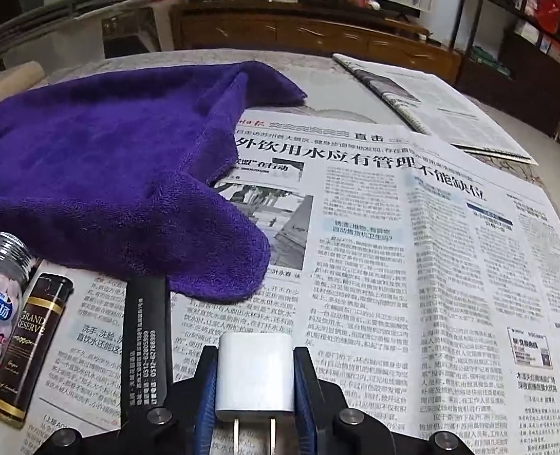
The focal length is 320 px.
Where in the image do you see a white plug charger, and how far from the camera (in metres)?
[256,381], 0.093 metres

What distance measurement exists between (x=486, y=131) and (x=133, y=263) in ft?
1.332

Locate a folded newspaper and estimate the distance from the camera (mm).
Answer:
[429, 106], 343 mm

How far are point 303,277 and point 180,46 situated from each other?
218.8 centimetres

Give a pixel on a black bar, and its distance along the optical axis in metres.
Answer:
[145,332], 0.115 metres

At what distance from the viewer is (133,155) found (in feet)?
0.705

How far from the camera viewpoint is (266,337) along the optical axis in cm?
10.5

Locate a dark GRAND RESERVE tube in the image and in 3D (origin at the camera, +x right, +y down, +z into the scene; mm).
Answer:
(31, 342), at (-114, 49, 105)

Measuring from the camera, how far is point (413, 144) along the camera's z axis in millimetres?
250

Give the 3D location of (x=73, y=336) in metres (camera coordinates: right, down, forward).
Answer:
(-0.098, 0.048, 0.120)

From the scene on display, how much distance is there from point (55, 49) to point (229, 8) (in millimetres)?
1083

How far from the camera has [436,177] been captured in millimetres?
223

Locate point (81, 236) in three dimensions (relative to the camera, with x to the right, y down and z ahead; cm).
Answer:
(-9.6, 0.1, 13.4)

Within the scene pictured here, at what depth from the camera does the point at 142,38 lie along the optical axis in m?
1.686

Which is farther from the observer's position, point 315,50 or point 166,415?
point 315,50

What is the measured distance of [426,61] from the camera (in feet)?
5.478

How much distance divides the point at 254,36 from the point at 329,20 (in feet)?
1.556

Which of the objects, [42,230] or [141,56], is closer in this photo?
[42,230]

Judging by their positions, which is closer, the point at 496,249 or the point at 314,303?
the point at 314,303

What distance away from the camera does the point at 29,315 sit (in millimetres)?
114

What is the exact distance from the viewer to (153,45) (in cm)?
172.3
